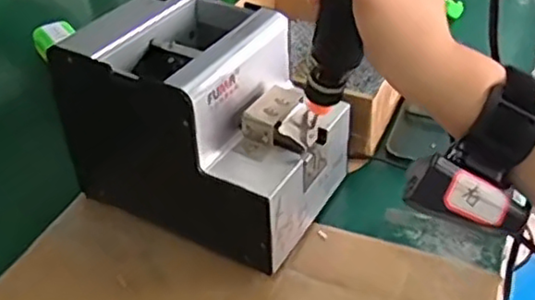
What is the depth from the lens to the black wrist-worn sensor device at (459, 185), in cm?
38.4
